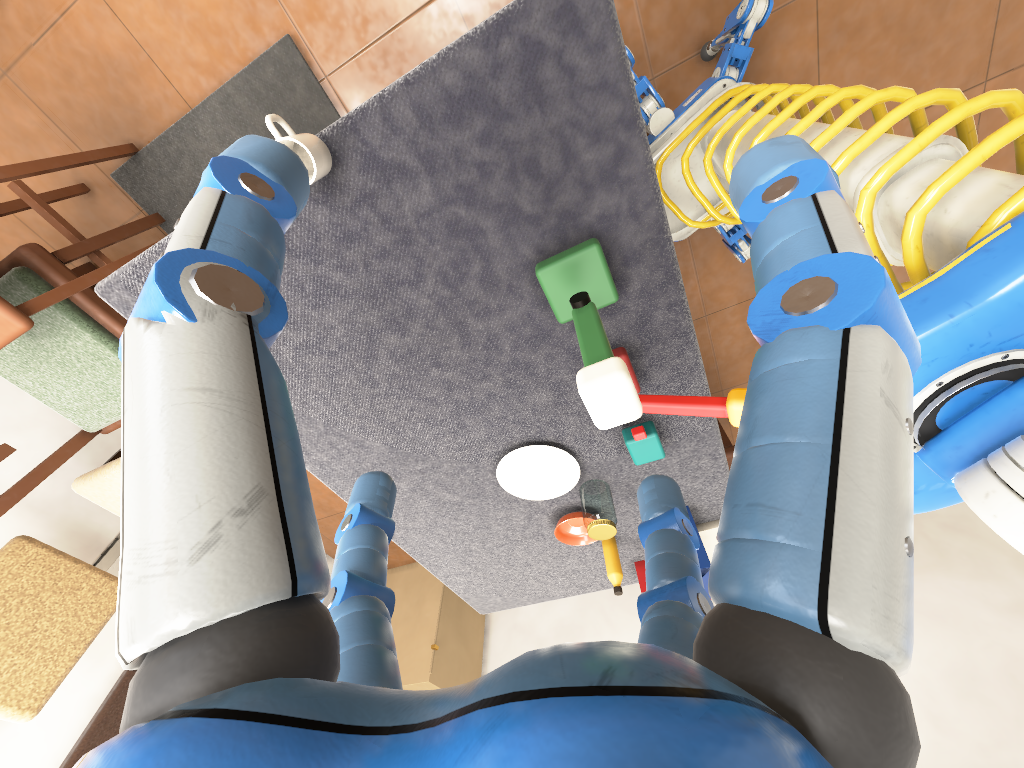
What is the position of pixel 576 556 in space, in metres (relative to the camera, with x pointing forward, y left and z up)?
(1.563, -0.251, -0.673)

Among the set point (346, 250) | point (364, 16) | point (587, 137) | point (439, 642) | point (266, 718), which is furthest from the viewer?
point (439, 642)

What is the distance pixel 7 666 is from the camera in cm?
128.0

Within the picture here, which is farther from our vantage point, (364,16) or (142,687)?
(364,16)

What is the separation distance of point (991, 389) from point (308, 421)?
1294 millimetres

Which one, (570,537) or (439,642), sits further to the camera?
(439,642)

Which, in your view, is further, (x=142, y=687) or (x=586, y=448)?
(x=586, y=448)

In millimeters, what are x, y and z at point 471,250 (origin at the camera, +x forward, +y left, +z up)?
(836, 84, 278)

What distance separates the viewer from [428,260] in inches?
33.49

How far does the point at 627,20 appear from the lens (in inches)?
45.17

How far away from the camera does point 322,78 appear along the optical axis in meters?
1.24

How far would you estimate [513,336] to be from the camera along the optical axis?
3.152 feet

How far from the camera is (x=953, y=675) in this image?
186.5cm

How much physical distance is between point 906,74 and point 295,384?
6.571 ft

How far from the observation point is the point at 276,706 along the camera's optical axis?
3.4 centimetres

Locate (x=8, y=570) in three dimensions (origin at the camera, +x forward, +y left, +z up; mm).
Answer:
(1348, 1694, -627)

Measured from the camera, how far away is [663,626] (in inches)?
4.23

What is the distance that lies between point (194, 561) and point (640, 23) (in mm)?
1582

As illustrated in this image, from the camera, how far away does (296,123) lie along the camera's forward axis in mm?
1301

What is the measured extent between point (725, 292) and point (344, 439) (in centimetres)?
154.7

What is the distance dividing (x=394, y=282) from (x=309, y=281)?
188 millimetres

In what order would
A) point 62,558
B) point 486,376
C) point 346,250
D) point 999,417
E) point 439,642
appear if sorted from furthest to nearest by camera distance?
point 439,642 > point 62,558 > point 486,376 > point 346,250 > point 999,417

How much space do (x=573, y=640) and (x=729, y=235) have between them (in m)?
2.64
